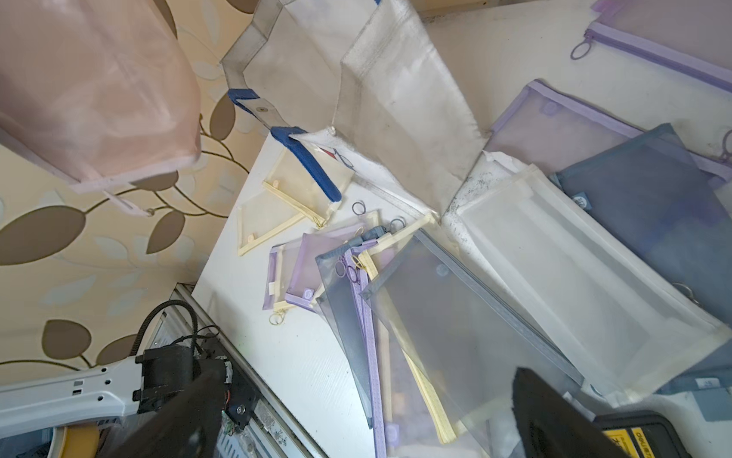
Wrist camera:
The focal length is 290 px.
camera proximity the point at (617, 377) vs the point at (333, 280) = point at (617, 377)
est. distance the point at (575, 113) to the point at (538, 309) (cm) = 23.0
depth reading for the point at (334, 244) (cm) = 50.6
